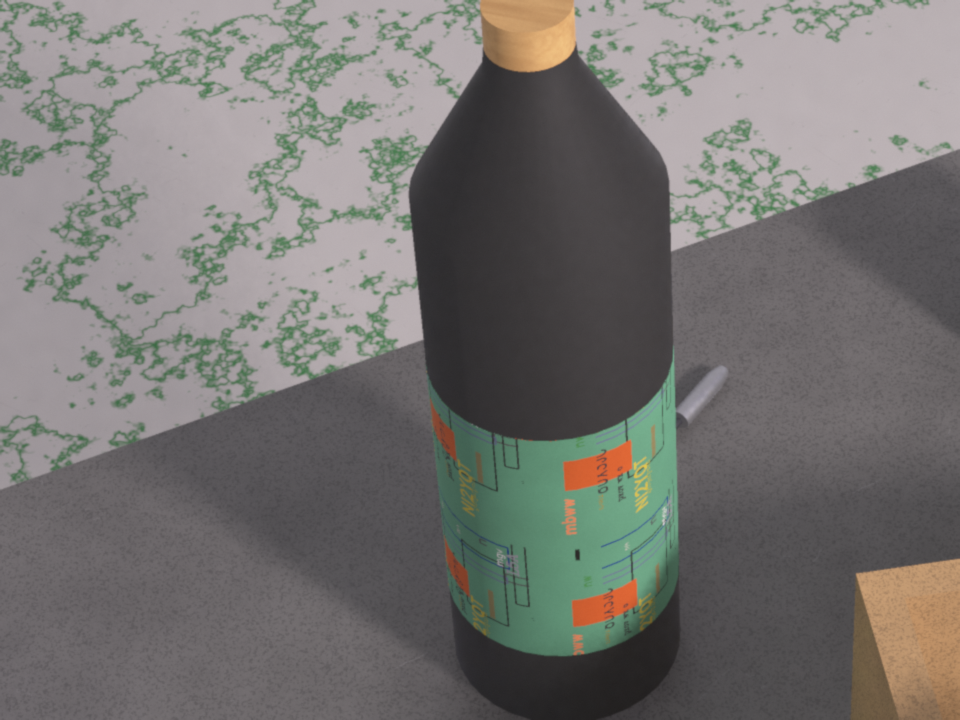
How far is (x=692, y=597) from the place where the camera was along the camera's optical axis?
1.21 meters

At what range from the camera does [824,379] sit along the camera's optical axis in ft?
4.24

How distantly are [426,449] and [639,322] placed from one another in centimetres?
25.3

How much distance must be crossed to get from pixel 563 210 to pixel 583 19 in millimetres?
1710

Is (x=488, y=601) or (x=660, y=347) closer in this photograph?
(x=660, y=347)

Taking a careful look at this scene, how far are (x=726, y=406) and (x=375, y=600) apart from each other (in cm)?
17.5

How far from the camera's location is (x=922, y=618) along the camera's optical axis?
1057mm

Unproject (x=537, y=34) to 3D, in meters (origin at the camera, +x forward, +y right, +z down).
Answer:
(0.975, 0.018, -0.103)

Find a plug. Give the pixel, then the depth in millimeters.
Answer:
(700, 396), 1279 millimeters

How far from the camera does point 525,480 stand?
1078 mm

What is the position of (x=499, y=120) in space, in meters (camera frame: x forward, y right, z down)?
(0.996, 0.006, -0.077)

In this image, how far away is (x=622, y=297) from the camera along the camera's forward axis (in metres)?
1.03

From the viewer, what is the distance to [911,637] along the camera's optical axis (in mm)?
1036

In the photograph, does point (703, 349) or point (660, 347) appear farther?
point (703, 349)

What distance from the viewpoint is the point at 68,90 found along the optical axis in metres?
2.67

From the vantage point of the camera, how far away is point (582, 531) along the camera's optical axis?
1.10 metres

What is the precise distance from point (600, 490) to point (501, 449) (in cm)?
4.0

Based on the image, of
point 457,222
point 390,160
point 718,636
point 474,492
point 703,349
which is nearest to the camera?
point 457,222
